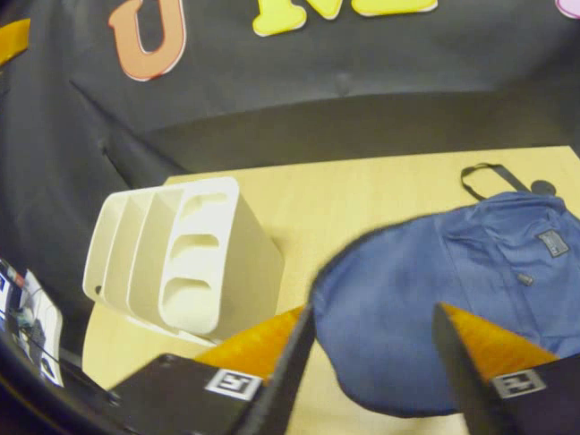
Now find how far the spot at [488, 68] is from the spot at [446, 139].
A: 8 centimetres B: 13 centimetres C: 22 centimetres
C
Now find how far the spot at [402, 158] is from the spot at [312, 4].
A: 44 centimetres B: 93 centimetres
A
Now find how far the spot at [187, 370] is from the spot at [371, 37].
A: 59 centimetres B: 129 centimetres
A
How far away does the spot at [187, 370] sit from the point where this was shot?
A: 4 centimetres B: 8 centimetres
B
Looking at this photo, what's the depth of the spot at [488, 68]?
A: 79 centimetres B: 39 centimetres
B
Quick one: depth of the spot at [446, 139]?
A: 57 centimetres B: 28 centimetres C: 242 centimetres D: 117 centimetres
A
Let me know the depth of the spot at [402, 158].
A: 64 centimetres B: 44 centimetres
A
Report the depth value at the spot at [226, 120].
A: 71 centimetres B: 146 centimetres
A
